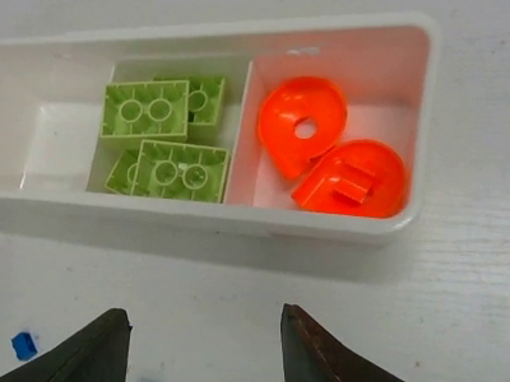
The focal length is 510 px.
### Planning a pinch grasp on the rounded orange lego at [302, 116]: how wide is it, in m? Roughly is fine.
0.05 m

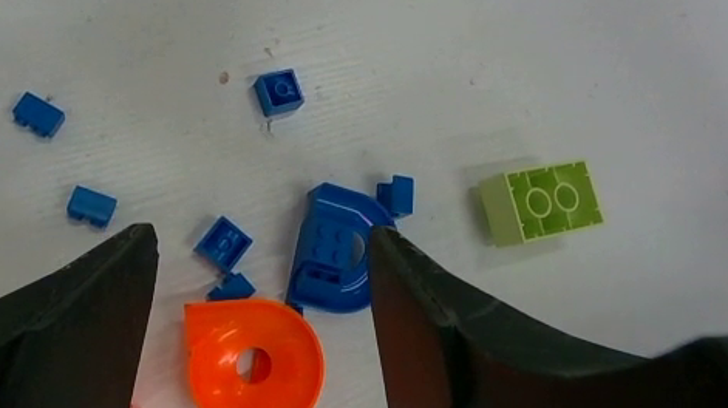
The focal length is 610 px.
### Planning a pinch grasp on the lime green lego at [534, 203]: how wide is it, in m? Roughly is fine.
0.03 m

